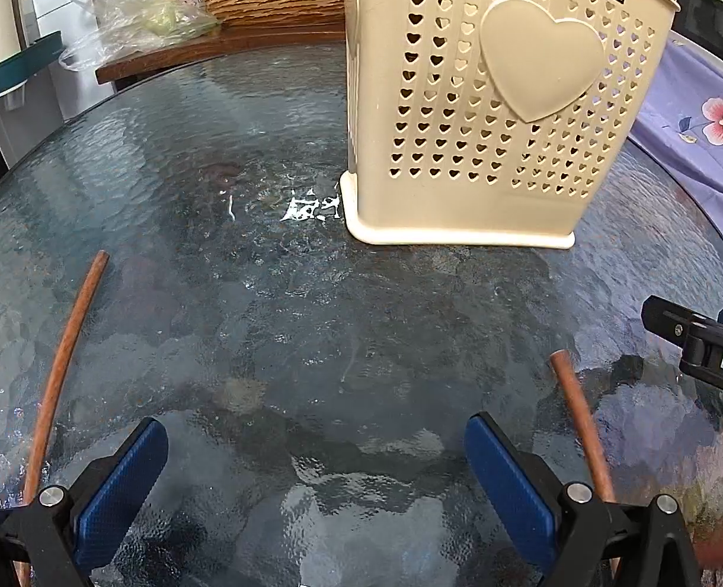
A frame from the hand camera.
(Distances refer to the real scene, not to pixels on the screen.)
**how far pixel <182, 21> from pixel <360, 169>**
Approx. 71.6 centimetres

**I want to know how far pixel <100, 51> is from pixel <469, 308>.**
Approx. 82.9 centimetres

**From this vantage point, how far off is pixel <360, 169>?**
Approx. 15.5 centimetres

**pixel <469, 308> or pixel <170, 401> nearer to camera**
Pixel <170, 401>

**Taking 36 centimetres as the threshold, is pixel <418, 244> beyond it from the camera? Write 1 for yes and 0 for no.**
0

